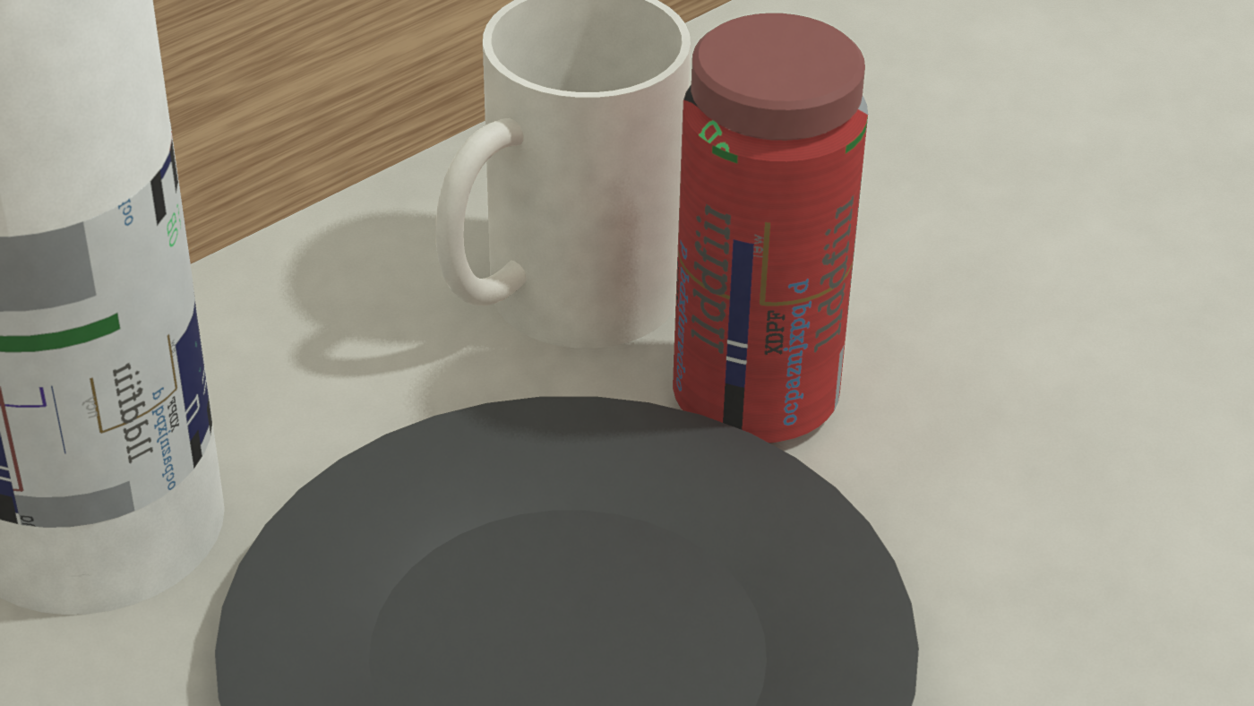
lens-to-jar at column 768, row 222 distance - 73.0 centimeters
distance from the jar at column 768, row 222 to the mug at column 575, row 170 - 8.8 centimeters
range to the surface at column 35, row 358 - 66.3 centimeters
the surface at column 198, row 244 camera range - 192.4 centimeters
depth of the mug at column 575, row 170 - 78.7 centimeters
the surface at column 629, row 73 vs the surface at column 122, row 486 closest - The surface at column 122, row 486
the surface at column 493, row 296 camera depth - 81.7 centimeters
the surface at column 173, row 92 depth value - 209.9 centimeters
